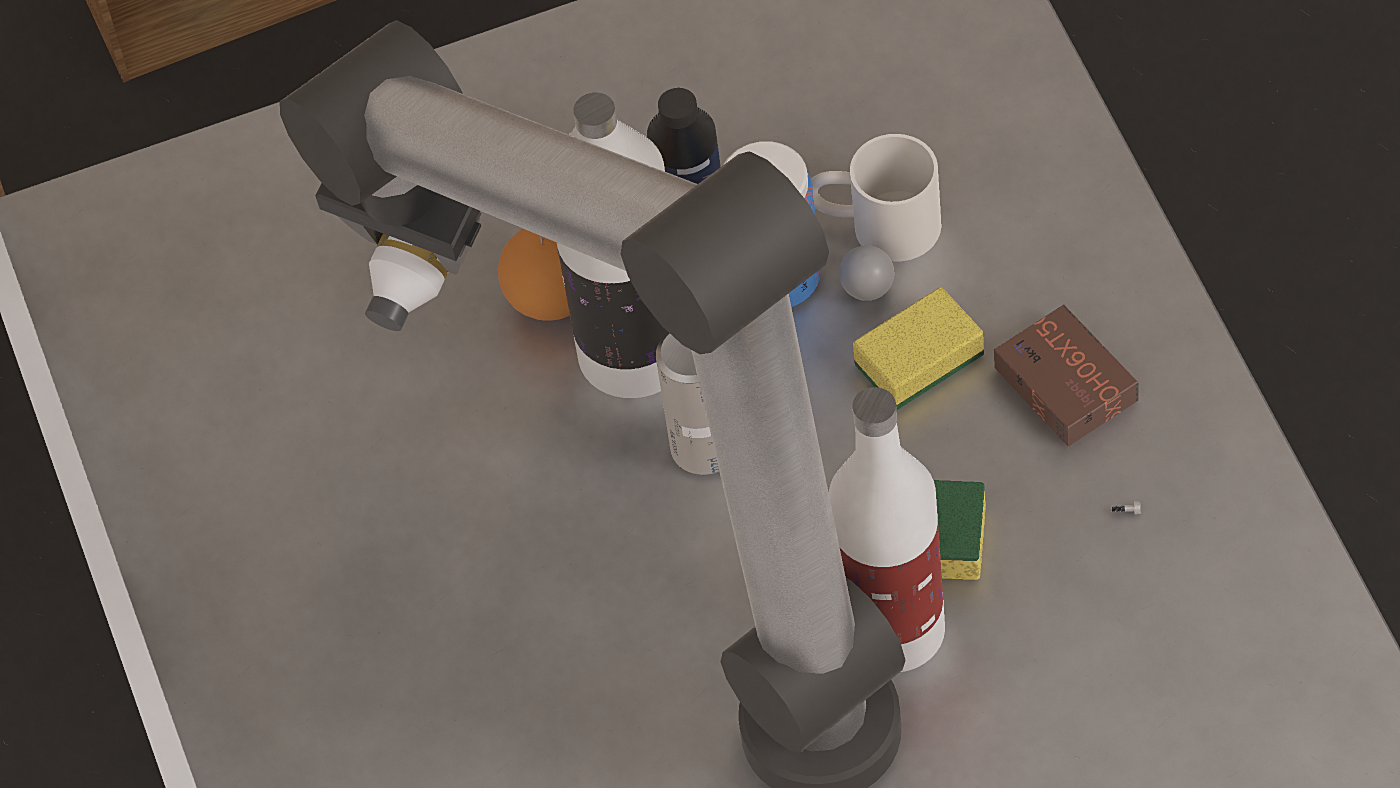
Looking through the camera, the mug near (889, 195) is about 3.56 m away.
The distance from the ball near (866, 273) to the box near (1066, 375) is 0.18 m.
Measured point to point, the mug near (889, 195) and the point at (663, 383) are 0.31 m apart.
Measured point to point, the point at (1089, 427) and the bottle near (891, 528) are 0.31 m apart.
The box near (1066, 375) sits 3.42 m from the camera.
